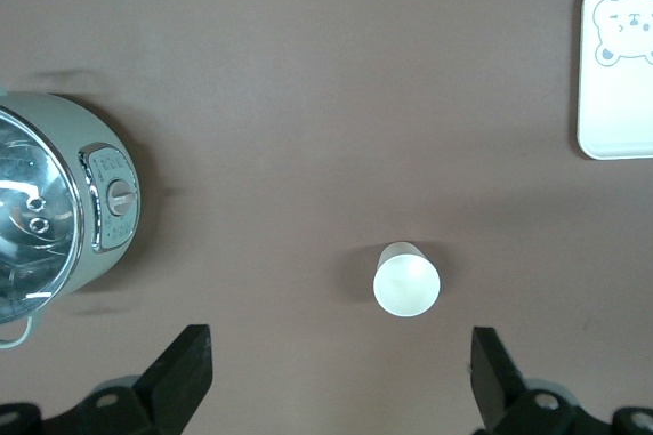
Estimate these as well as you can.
Operator: Distance, please: fingertips to the white cup near (406, 283). No need to be exact. Spell it out.
Robot: thirty-five centimetres
